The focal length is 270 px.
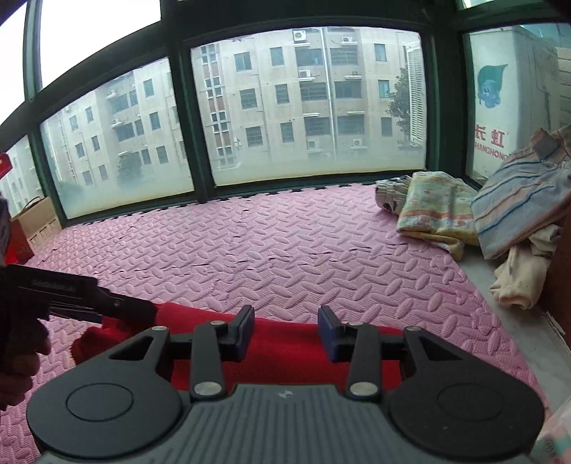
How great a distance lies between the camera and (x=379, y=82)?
1.664 ft

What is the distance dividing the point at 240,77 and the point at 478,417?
25.77 inches

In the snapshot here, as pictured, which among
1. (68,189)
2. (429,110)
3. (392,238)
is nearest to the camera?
(392,238)

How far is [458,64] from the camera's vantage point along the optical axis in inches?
15.99

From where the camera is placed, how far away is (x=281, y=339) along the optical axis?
16.7 cm

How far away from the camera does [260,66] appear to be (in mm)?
499

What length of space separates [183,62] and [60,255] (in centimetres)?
55.9

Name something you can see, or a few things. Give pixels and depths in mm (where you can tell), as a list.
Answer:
- cardboard box (36, 221)
- garment (282, 343): 166 mm

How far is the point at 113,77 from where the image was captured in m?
0.477

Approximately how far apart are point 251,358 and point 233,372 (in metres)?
0.015

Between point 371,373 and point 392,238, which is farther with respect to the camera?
point 392,238

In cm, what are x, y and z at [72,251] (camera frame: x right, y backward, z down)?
(-52.0, -49.7, 0.9)

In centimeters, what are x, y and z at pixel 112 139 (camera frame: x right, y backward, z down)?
(-48.4, -58.5, -30.2)

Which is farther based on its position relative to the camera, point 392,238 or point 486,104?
point 486,104

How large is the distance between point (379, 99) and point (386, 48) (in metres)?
0.136

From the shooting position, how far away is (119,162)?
2.039 feet

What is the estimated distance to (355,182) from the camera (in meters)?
0.612

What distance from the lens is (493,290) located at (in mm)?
229
